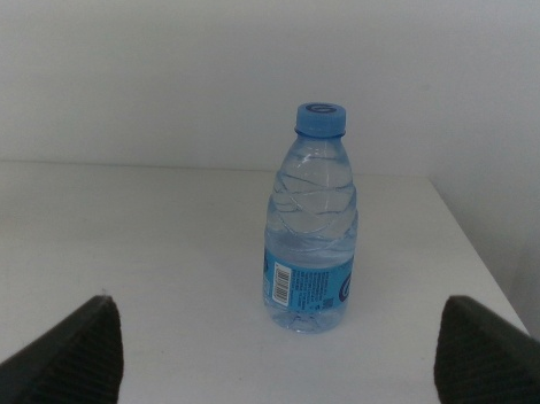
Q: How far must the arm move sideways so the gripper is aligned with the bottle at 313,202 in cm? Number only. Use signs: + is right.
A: +3.4
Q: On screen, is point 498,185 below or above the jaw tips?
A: above
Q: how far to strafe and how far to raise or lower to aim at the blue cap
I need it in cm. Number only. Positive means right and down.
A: (+3.6, -0.9)
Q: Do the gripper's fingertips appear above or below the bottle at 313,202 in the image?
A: below
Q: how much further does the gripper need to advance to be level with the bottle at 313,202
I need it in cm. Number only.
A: 22.2
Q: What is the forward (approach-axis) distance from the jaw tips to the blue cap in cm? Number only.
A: 22.4
